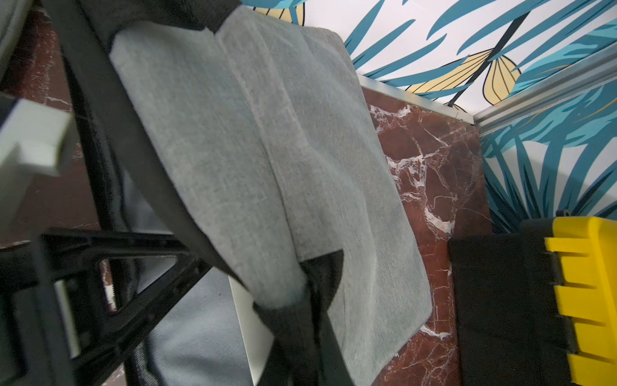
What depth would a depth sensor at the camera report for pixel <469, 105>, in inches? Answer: About 18.0 inches from the camera.
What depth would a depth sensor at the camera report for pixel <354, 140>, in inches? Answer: About 10.0 inches from the camera.
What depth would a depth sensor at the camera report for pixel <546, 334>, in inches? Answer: About 9.0 inches from the camera.
